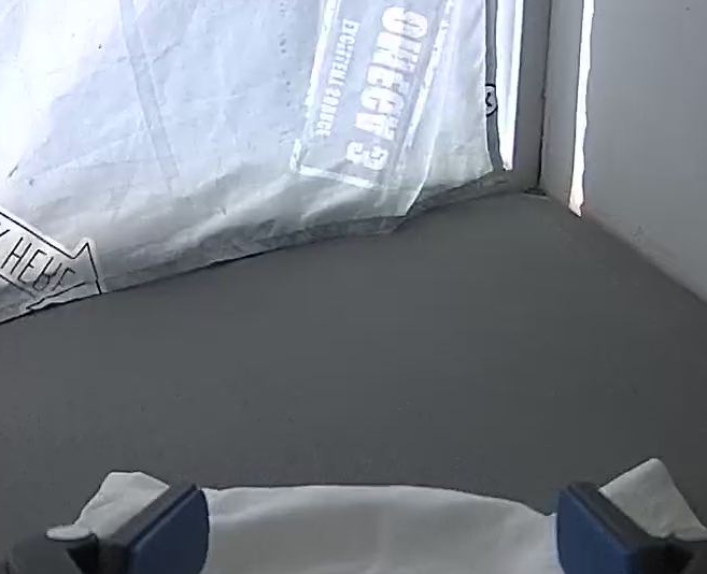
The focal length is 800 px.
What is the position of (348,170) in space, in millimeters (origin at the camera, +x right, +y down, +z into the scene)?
(-4, -84, 570)

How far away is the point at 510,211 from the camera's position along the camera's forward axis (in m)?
0.603

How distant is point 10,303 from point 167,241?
11.7 centimetres

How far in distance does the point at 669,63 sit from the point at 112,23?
0.350m

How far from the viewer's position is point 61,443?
40.5 cm

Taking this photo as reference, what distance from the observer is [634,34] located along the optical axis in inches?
19.27

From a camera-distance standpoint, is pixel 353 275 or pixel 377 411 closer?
pixel 377 411

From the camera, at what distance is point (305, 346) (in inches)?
18.58

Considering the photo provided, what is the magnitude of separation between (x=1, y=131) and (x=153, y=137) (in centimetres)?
10.2

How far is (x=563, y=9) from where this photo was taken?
547 mm

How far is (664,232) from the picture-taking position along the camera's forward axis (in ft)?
1.691

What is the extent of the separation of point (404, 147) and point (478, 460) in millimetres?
262

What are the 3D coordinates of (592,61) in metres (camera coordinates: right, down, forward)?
(0.169, -0.162, 0.538)

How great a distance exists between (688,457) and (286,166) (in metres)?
0.329

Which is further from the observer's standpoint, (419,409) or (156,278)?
(156,278)

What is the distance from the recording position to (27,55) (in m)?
0.451

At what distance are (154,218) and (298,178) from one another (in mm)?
105

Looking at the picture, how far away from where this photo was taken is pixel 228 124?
52.8cm

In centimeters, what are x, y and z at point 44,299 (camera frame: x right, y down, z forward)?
(-20.8, 0.8, 51.1)

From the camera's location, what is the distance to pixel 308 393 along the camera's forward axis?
0.436m
